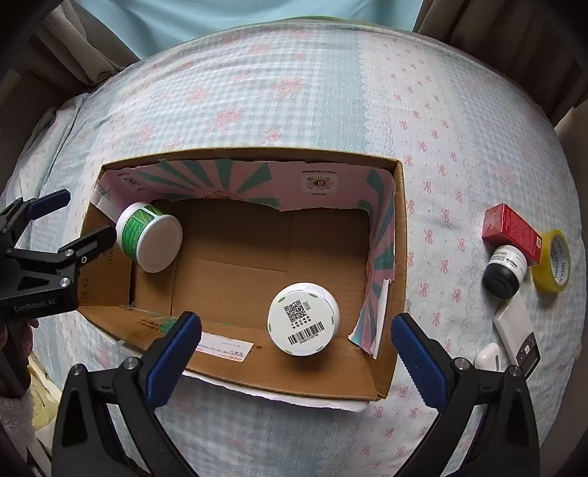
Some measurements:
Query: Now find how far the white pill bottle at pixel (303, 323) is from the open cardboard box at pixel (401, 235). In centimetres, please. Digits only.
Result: 7.6
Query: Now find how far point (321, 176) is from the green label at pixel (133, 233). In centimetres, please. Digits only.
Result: 17.9
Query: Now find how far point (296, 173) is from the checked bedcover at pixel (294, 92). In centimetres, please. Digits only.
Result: 18.9
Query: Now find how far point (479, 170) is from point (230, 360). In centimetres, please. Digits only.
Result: 34.7
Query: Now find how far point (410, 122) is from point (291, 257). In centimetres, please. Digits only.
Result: 23.0
